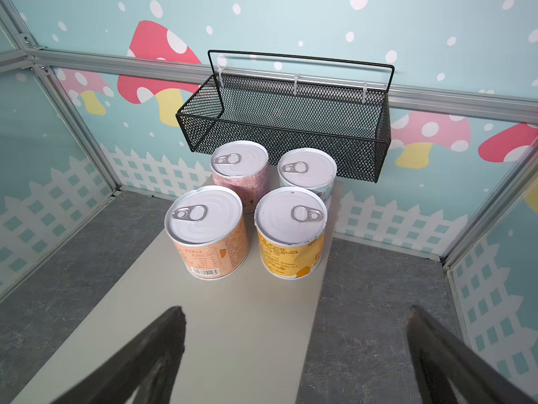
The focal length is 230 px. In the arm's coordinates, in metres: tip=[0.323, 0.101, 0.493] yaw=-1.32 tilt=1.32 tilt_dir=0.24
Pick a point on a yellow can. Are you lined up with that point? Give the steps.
Yellow can: pixel (290, 211)
Going straight down, the gripper lands at: (285, 393)
Offset right in the picture ≈ 0.001 m
Offset up in the picture ≈ 0.131 m
Picture right, in the arm's axes = (cos(yaw), sin(yaw)) = (cos(-1.32), sin(-1.32)) = (0.248, -0.969)
Picture up, in the arm's axes = (-sin(yaw), cos(yaw)) = (0.969, 0.248)
Move = offset right × picture right + offset up × picture up = 0.001 × (0.248, -0.969) + 0.131 × (0.969, 0.248) = (0.127, 0.032) m
New position = tip + move = (0.323, 0.101) + (0.127, 0.032) = (0.450, 0.133) m
Length of the move = √(0.127² + 0.032²) = 0.131 m
Lined up (within 0.02 m)? 0.131 ≥ 0.02, so no
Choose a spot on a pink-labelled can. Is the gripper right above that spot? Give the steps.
Pink-labelled can: pixel (240, 159)
Going straight down, the gripper lands at: (285, 393)
Offset right in the picture ≈ -0.064 m
Offset up in the picture ≈ 0.213 m
Picture right, in the arm's axes = (cos(yaw), sin(yaw)) = (cos(-1.32), sin(-1.32)) = (0.248, -0.969)
Picture up, in the arm's axes = (-sin(yaw), cos(yaw)) = (0.969, 0.248)
Move = offset right × picture right + offset up × picture up = -0.064 × (0.248, -0.969) + 0.213 × (0.969, 0.248) = (0.191, 0.115) m
New position = tip + move = (0.323, 0.101) + (0.191, 0.115) = (0.514, 0.216) m
Length of the move = √(0.191² + 0.115²) = 0.223 m
Lined up (within 0.02 m)? 0.223 ≥ 0.02, so no
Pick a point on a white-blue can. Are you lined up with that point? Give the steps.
White-blue can: pixel (308, 169)
Going straight down, the gripper lands at: (285, 393)
Offset right in the picture ≈ 0.022 m
Offset up in the picture ≈ 0.196 m
Picture right, in the arm's axes = (cos(yaw), sin(yaw)) = (cos(-1.32), sin(-1.32)) = (0.248, -0.969)
Picture up, in the arm's axes = (-sin(yaw), cos(yaw)) = (0.969, 0.248)
Move = offset right × picture right + offset up × picture up = 0.022 × (0.248, -0.969) + 0.196 × (0.969, 0.248) = (0.195, 0.027) m
New position = tip + move = (0.323, 0.101) + (0.195, 0.027) = (0.518, 0.128) m
Length of the move = √(0.195² + 0.027²) = 0.197 m
Lined up (within 0.02 m)? 0.197 ≥ 0.02, so no
